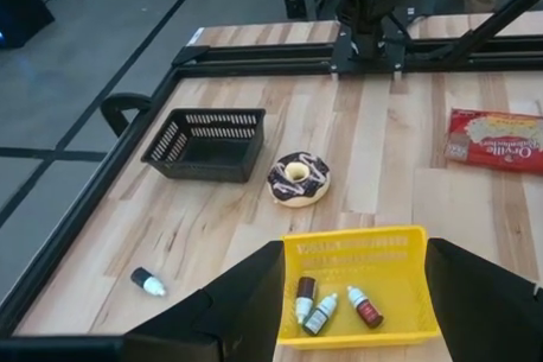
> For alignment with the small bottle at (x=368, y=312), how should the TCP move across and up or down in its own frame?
You'd move 32 millimetres to the right and 194 millimetres down.
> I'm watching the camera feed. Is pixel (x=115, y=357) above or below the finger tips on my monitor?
Pixel (x=115, y=357) appears below the finger tips in the image.
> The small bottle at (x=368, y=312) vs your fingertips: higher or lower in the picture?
In the picture, the small bottle at (x=368, y=312) appears lower than the fingertips.
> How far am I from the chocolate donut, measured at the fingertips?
Distance is 405 millimetres.
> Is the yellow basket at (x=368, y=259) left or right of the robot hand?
right
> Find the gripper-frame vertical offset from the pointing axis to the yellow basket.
It's 167 millimetres down.
